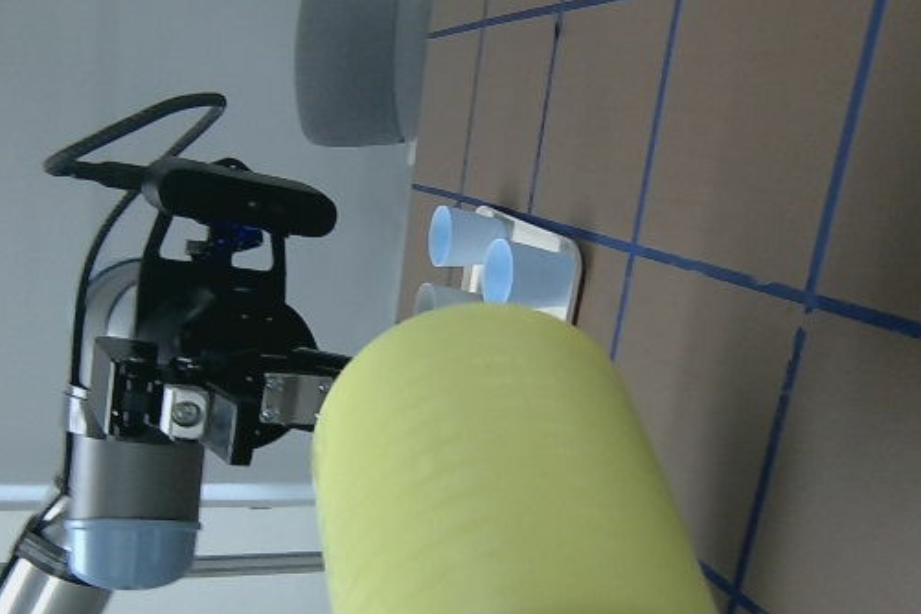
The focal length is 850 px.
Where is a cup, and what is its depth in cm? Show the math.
Location: (460, 236)
Endpoints: (429, 236), (506, 236)
Span in pixels = 506 - 429 = 77 px
Actual span ≈ 10.2 cm
Depth = focal length × actual span / span in pixels = 850 × 10.2 / 77 = 112.6 cm
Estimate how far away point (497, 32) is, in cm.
114.0
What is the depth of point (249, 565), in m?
1.595
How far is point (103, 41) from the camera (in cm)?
186.4
